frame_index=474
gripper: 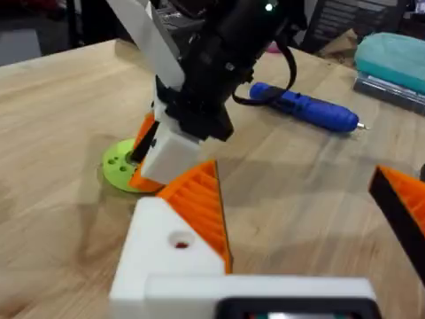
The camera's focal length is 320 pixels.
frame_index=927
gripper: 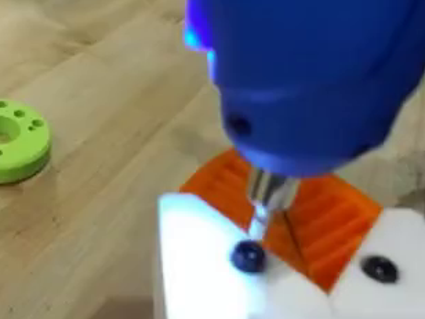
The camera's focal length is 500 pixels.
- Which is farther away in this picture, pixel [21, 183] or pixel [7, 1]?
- That would be pixel [7, 1].
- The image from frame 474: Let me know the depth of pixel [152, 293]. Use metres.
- Its depth is about 0.089m.
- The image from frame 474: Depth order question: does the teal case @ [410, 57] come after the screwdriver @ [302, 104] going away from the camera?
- Yes
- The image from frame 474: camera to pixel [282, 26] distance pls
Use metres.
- Its depth is about 0.262m.
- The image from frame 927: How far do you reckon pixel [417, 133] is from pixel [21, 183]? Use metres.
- Approximately 0.443m.
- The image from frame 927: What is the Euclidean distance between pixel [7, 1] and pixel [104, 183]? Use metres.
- That's roughly 0.334m.
